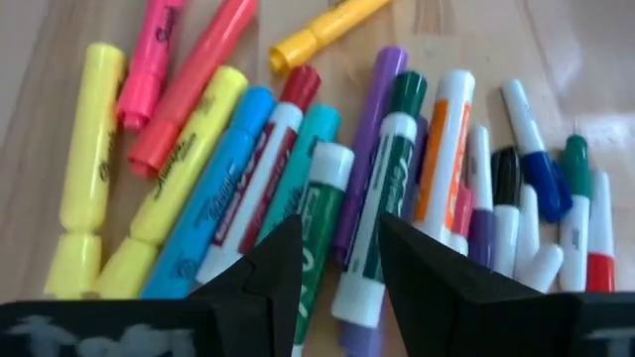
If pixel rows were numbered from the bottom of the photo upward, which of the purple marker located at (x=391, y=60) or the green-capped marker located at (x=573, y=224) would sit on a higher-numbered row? the purple marker
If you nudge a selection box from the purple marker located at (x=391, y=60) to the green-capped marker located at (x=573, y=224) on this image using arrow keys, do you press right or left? right
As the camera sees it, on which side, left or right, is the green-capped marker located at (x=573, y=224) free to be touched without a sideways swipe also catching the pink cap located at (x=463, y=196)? right
